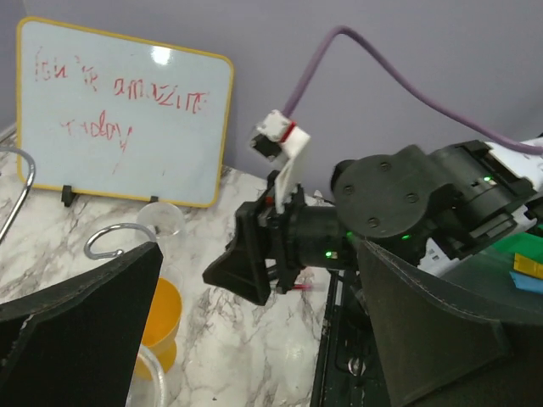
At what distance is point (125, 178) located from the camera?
60.9 cm

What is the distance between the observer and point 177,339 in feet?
1.660

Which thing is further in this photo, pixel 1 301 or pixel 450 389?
pixel 1 301

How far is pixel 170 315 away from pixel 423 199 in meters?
0.314

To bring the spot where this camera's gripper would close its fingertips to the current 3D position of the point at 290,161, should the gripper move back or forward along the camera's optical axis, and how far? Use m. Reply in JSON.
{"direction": "forward", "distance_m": 0.117}

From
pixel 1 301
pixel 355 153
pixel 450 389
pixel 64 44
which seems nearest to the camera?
pixel 450 389

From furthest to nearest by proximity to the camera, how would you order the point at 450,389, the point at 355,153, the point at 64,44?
the point at 355,153, the point at 64,44, the point at 450,389

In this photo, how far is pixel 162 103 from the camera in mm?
588

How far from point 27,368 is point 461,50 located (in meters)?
0.664

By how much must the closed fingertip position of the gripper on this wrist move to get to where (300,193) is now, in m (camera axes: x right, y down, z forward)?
(0.032, -0.032, 0.170)

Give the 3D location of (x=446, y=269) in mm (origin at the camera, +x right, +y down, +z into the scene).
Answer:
(239, 85, 458)

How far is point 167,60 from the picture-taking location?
572 millimetres

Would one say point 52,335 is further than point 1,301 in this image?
No

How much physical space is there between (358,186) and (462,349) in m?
0.149

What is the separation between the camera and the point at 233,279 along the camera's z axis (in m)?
0.327

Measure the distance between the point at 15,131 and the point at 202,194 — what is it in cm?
42.5

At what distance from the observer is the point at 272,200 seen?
286 mm

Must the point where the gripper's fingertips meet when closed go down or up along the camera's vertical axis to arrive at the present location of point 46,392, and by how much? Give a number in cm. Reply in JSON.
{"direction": "down", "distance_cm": 2.3}

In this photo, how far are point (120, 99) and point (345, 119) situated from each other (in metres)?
0.421

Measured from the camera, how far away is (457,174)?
0.855 feet

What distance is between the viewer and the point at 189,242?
0.617 m

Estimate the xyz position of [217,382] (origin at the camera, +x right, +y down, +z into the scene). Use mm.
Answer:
(-83, 256, 482)

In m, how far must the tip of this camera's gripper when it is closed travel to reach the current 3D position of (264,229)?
0.133

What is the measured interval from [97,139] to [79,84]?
94 mm

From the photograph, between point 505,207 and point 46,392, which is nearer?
point 46,392

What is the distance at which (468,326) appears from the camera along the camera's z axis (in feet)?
0.218

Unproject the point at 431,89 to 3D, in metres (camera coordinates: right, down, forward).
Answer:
(0.283, -0.213, 0.594)
